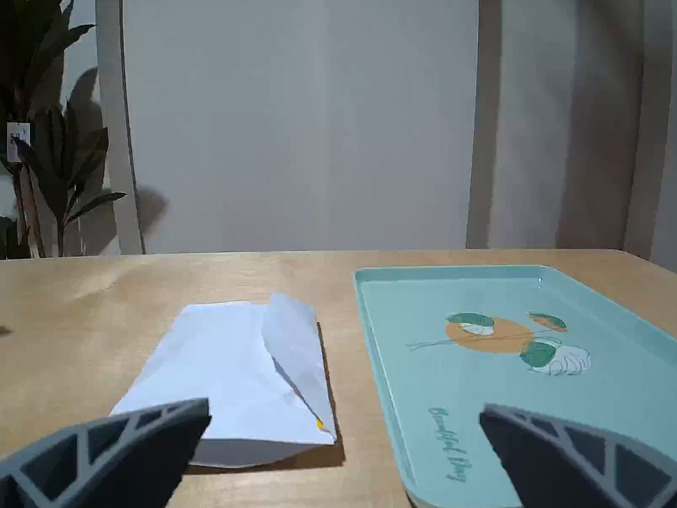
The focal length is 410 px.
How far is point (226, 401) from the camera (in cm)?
21.2
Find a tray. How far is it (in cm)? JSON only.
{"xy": [461, 339], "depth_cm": 32.9}
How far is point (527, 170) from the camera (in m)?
1.638
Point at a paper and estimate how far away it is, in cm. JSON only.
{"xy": [251, 357], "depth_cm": 24.6}
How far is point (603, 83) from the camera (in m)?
1.533
